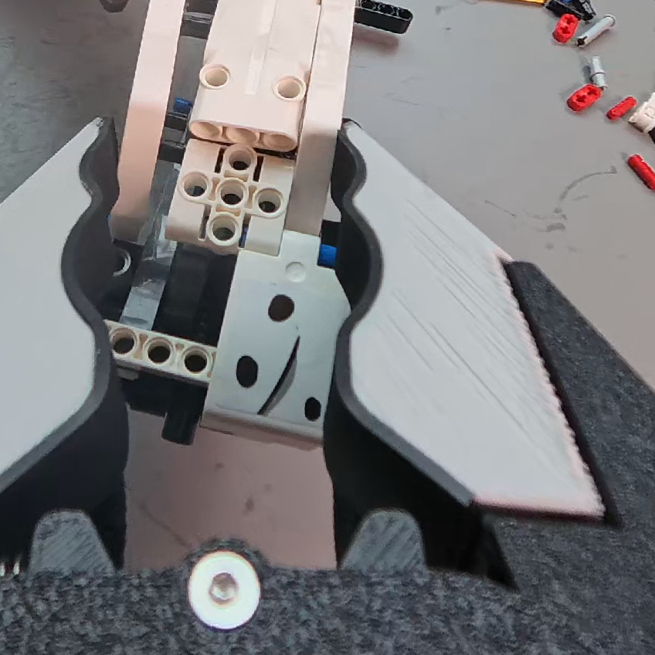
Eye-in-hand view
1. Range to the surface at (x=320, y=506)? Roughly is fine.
0.20 meters
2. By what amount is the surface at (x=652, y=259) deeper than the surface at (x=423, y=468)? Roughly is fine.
0.18 meters
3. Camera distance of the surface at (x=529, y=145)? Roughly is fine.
0.26 meters
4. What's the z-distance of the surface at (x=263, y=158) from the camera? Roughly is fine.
0.13 meters
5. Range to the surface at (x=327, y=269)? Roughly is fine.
0.13 meters
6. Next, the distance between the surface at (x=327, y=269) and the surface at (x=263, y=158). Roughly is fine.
0.03 meters
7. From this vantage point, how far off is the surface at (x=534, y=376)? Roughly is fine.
0.08 meters
